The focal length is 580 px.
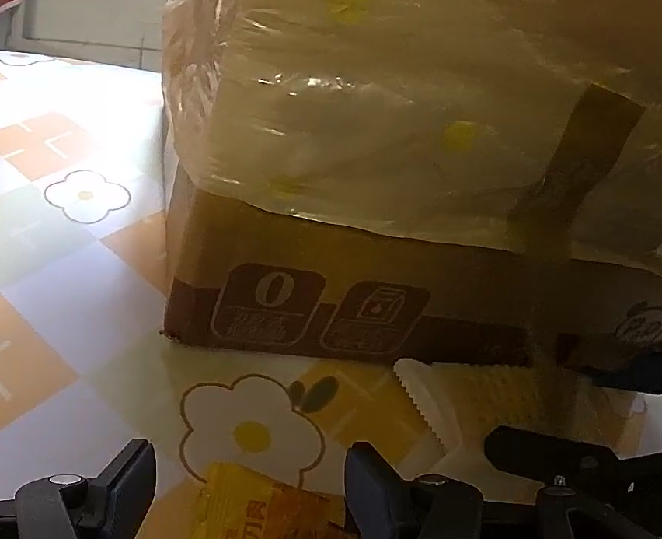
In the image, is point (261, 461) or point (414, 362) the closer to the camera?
point (261, 461)

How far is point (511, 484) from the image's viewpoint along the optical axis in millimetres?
233

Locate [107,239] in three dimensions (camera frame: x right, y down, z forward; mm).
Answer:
(-99, -15, 243)

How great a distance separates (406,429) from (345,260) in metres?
0.082

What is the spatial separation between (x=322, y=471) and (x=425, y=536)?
130 mm

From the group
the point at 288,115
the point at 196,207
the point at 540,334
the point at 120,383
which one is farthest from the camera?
the point at 540,334

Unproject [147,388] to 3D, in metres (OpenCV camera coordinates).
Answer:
(-0.066, 0.043, 0.200)

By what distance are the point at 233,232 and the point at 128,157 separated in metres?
0.142

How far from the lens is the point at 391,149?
0.165 meters

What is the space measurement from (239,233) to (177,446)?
0.251ft

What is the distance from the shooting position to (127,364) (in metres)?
0.203

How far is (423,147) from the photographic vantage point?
0.166 meters

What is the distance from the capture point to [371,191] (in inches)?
6.88

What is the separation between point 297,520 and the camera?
17.8 centimetres

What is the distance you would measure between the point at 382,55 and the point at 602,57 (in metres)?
0.068

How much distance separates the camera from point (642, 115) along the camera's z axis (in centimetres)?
16.8

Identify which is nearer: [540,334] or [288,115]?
[288,115]

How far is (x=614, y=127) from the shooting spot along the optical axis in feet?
0.559

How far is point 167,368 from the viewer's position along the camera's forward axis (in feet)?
0.688

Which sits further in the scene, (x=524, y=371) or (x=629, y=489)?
(x=524, y=371)

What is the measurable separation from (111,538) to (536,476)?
0.167 meters

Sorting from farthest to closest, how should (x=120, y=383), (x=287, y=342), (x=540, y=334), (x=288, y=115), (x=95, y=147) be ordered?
(x=95, y=147)
(x=540, y=334)
(x=287, y=342)
(x=120, y=383)
(x=288, y=115)

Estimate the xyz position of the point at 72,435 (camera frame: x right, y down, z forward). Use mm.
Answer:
(-86, 56, 175)
